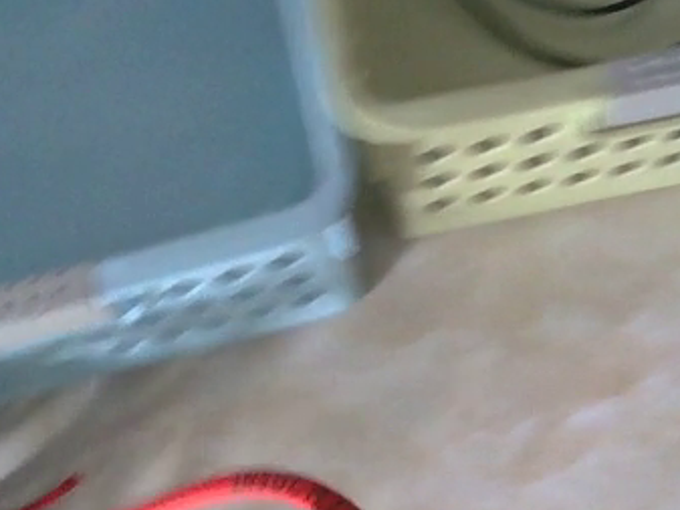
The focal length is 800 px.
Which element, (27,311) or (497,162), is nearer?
(27,311)

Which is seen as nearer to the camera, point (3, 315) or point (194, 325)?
point (3, 315)

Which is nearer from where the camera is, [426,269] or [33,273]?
[426,269]

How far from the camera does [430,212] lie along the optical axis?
9.93 inches

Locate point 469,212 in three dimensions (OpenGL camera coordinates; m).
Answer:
(0.042, 0.014, -0.256)

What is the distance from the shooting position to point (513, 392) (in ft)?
0.797

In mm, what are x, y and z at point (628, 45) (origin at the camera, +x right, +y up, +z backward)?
(106, 77, -287)

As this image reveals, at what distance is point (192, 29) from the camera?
330mm

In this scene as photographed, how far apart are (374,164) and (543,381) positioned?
0.087 meters

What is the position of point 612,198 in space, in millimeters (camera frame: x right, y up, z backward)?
(92, 19, -265)

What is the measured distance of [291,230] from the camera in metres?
0.188

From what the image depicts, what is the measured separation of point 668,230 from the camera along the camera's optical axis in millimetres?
256

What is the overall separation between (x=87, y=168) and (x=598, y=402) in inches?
8.06

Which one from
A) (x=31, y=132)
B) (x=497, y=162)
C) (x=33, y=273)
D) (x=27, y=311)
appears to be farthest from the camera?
(x=31, y=132)

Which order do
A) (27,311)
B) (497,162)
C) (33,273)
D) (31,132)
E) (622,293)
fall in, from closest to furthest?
(27,311), (497,162), (622,293), (33,273), (31,132)

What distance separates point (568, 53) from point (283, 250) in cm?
15.8

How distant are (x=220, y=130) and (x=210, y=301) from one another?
0.325 ft

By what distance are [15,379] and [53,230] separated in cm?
6.6

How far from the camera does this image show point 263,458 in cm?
24.9

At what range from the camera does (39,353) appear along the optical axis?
236 mm

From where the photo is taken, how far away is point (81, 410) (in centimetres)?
26.9

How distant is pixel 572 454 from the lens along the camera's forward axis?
231mm

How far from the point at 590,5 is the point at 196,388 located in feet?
0.661
